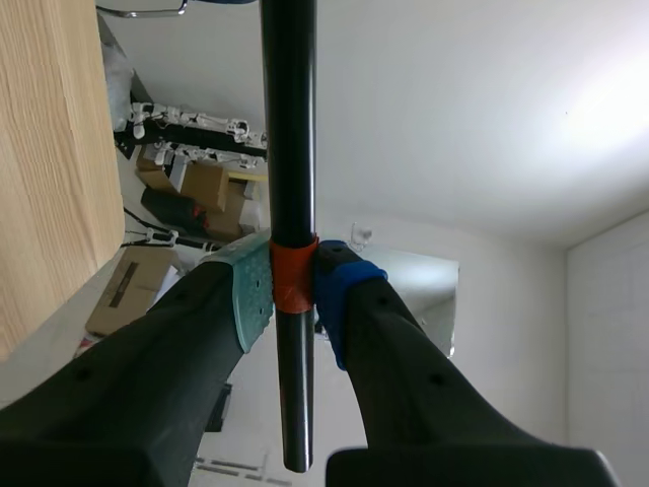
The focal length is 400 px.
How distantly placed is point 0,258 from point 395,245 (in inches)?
91.75

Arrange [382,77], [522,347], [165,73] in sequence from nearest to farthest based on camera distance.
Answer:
[382,77]
[165,73]
[522,347]

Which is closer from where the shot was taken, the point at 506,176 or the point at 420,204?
the point at 506,176

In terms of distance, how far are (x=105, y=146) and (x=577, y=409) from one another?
2.684 meters

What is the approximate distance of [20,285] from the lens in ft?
1.308

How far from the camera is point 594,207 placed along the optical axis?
6.731 feet

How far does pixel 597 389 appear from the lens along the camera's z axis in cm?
214.0

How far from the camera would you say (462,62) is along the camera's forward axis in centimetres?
136.3

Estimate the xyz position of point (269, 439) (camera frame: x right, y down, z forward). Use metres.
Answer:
(-0.341, 1.096, 2.174)

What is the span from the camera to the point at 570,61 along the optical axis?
1.272 m

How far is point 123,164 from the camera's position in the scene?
1881 mm

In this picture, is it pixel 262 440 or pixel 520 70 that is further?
pixel 262 440

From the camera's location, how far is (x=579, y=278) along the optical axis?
2.420 meters

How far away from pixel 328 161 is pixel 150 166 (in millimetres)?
896

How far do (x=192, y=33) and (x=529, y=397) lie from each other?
2.571 meters

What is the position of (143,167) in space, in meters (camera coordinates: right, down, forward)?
(-0.933, -0.365, 1.963)

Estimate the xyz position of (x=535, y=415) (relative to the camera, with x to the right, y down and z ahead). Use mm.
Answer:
(1215, 1034, 2326)

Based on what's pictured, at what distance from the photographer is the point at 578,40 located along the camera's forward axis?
1.198 meters

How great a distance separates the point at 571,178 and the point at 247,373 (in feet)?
6.524

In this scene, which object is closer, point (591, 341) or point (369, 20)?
point (369, 20)

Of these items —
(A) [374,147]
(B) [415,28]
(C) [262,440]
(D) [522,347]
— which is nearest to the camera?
(B) [415,28]

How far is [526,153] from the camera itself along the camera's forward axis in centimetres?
175.5

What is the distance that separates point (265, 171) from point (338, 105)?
2.420 ft
